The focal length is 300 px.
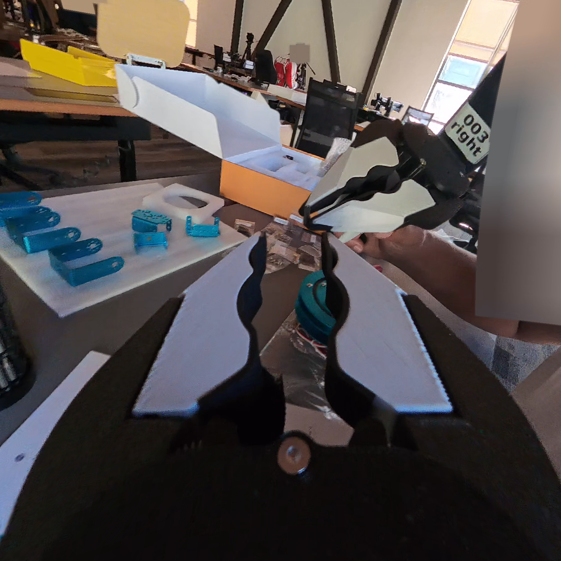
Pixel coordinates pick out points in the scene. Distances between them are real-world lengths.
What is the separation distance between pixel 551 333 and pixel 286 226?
473mm

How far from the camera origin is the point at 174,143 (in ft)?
11.014

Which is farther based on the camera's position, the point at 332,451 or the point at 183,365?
the point at 183,365

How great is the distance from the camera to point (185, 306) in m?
0.092

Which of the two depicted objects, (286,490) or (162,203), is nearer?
(286,490)

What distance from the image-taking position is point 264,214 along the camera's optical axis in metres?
0.673

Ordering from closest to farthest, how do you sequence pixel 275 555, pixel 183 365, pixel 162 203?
pixel 275 555
pixel 183 365
pixel 162 203

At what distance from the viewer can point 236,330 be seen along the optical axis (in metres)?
0.083

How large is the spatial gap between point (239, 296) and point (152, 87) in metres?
0.736

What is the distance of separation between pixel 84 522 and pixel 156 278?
413mm

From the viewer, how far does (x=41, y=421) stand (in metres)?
0.268

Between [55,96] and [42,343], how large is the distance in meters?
1.099

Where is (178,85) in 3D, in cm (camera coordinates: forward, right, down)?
(81.7, -28.3, -55.3)

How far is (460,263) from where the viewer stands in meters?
0.338

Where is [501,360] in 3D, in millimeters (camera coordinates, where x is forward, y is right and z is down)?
(1615, 1245, 438)

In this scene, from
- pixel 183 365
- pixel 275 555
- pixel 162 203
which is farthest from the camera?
pixel 162 203

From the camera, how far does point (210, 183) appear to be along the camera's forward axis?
74.4cm

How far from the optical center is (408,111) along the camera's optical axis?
431.0 cm

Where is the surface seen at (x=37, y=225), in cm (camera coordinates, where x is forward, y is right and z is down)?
(45.1, -35.2, -8.3)

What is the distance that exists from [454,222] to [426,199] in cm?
243.9

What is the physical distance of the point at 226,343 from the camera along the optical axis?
7.9 cm

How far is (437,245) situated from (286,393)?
0.776 ft
